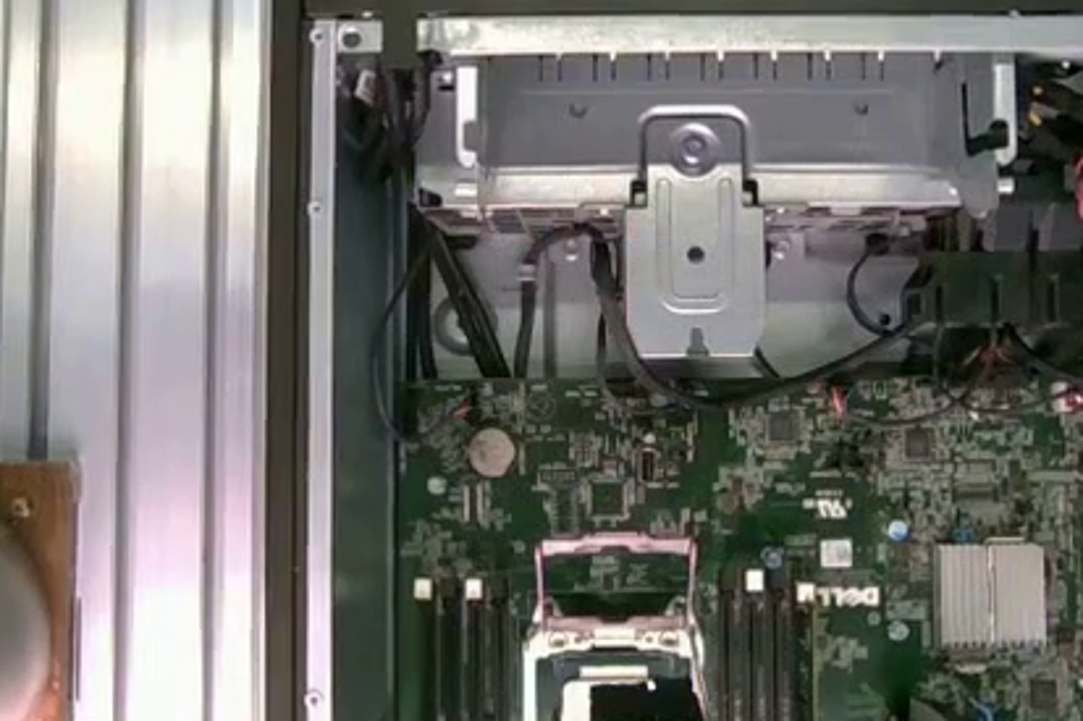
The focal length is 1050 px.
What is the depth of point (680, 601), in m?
0.44
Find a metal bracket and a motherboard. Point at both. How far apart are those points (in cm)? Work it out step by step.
Metal bracket: pixel (696, 216), depth ≈ 36.4 cm
Motherboard: pixel (871, 562), depth ≈ 44.0 cm
Offset in the image plane ≈ 16.2 cm
Depth offset = 44.0 - 36.4 = 7.6 cm
Straight-line distance = √(offset in the image plane² + depth offset²) = √(16.2² + 7.6²) = 17.9 cm
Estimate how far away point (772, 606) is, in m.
0.43
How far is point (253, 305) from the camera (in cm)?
46.4
